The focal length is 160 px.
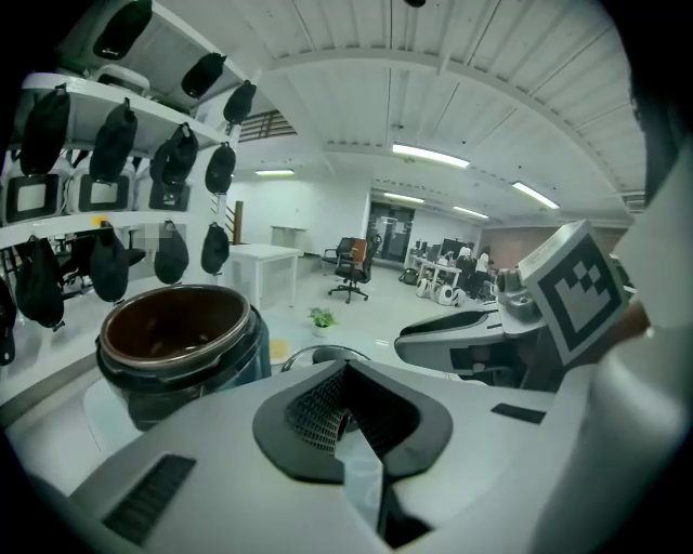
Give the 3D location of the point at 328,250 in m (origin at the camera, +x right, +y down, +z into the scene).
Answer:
(-0.362, -0.708, 3.903)

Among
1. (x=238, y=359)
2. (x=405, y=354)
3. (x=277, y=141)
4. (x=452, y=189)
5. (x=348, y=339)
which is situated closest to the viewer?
(x=405, y=354)

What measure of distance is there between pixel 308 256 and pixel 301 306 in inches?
94.72

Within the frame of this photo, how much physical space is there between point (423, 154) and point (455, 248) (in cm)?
319.8

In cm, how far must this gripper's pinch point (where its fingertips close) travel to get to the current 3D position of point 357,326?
191.8

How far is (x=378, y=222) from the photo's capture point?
15.397 ft

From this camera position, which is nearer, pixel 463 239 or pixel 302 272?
pixel 302 272

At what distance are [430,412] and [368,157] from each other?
13.226 feet

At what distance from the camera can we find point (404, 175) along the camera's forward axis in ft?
11.85

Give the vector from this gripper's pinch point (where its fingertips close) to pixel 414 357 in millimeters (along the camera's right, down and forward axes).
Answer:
(51, 11, 13)

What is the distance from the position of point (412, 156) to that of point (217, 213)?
291.5cm

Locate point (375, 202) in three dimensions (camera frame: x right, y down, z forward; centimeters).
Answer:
(94.1, -230.3, 459.0)

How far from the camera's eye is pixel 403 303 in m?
2.86

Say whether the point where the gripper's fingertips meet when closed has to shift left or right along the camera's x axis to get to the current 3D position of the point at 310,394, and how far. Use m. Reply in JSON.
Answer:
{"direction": "left", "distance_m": 0.024}

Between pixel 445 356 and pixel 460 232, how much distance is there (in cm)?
579.6

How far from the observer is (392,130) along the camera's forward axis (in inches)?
79.49

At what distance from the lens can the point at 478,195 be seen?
3337 mm

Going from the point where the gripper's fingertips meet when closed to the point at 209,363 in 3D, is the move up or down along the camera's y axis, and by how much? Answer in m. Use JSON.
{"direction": "down", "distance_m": 0.031}

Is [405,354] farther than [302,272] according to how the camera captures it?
No

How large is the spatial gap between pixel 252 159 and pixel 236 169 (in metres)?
0.91

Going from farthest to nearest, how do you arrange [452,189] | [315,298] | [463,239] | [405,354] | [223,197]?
[463,239] > [452,189] > [315,298] > [223,197] > [405,354]

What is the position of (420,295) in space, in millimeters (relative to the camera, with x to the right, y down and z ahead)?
(1672, 352, 3366)

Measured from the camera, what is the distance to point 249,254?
123.1 cm

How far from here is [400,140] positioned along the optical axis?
2.22 m

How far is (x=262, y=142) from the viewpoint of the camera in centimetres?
294.2

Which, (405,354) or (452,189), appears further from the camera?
(452,189)

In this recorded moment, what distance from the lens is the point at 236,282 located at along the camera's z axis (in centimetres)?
192.2
